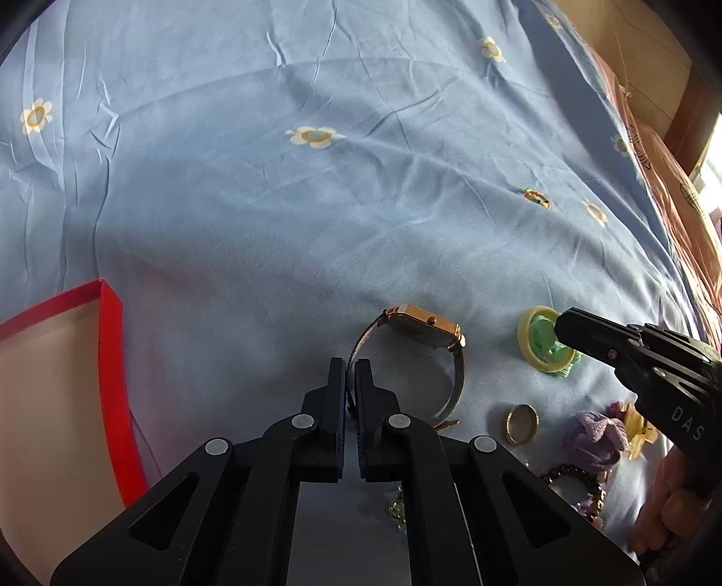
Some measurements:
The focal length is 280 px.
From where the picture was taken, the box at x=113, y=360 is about ten centimetres away.
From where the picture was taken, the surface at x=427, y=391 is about twelve centimetres away.
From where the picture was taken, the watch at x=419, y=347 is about thirteen centimetres away.
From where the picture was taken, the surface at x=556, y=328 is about twelve centimetres away.
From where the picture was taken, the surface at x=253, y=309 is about fourteen centimetres away.
